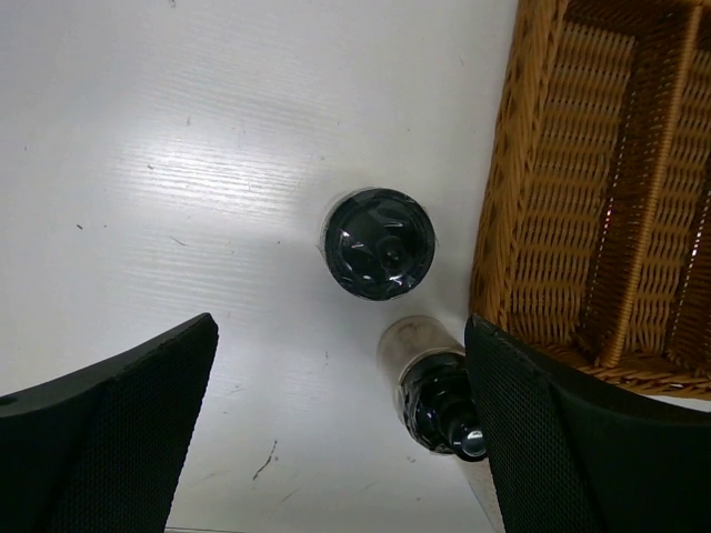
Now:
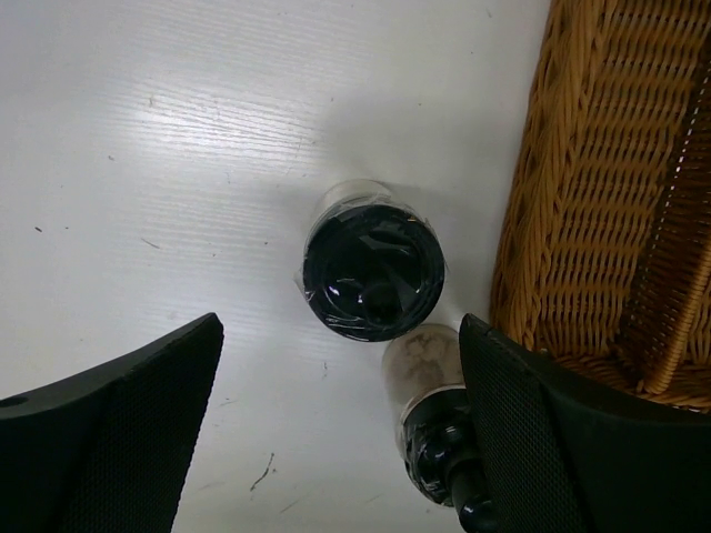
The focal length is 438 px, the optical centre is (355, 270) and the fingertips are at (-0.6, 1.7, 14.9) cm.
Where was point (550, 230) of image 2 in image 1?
[516, 224]
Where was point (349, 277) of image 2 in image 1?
[362, 244]
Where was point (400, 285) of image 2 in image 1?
[402, 250]
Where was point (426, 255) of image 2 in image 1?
[420, 230]
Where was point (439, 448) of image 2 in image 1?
[430, 404]
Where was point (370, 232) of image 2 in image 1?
[377, 209]
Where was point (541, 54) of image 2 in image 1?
[503, 94]
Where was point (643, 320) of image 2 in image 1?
[597, 309]
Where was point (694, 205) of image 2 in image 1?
[627, 210]
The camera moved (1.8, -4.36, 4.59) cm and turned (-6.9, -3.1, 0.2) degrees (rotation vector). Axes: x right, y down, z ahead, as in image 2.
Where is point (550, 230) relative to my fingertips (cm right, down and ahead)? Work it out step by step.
Same point in image 1: (516, 224)
Lens distortion: small
Corrected for the turn = (516, 224) rotated by (6.9, 3.1, -0.2) degrees = (547, 167)
Shift in y = 167 - 230 = -63 px
Pixels from centre = 167 - 270 = -103 px
Depth = (focal length * move down - pixels from centre * move ahead) / shift = (438 * (-4.36) - (-103) * 4.59) / (-63) = (-1909.68 - (-472.77)) / (-63) = -1436.91 / (-63) = 22.8 cm
Right of the camera = (x - centre x) * depth / focal length = (550 - 355) * 22.8 / 438 = 10.2 cm
Down from the camera = (y - centre y) * depth / focal length = (230 - 270) * 22.8 / 438 = -2.1 cm
From the fingertips = (right, down, depth) - fingertips = (10.2, -2.1, 22.8) - (-0.6, 1.7, 14.9) = (10.8, -3.8, 7.9) cm
Between the fingers? no
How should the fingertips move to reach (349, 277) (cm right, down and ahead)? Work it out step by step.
Same point in image 1: (362, 244)
Lens distortion: small
Corrected for the turn = (362, 244) rotated by (6.9, 3.1, -0.2) degrees = (386, 190)
Shift in y = 190 - 277 = -87 px
Pixels from centre = 190 - 270 = -80 px
Depth = (focal length * move down - pixels from centre * move ahead) / shift = (438 * (-4.36) - (-80) * 4.59) / (-87) = (-1909.68 - (-367.2)) / (-87) = -1542.48 / (-87) = 17.7 cm
Right of the camera = (x - centre x) * depth / focal length = (349 - 355) * 17.7 / 438 = -0.2 cm
Down from the camera = (y - centre y) * depth / focal length = (277 - 270) * 17.7 / 438 = 0.3 cm
From the fingertips = (right, down, depth) - fingertips = (-0.2, 0.3, 17.7) - (-0.6, 1.7, 14.9) = (0.4, -1.4, 2.8) cm
Between the fingers? no
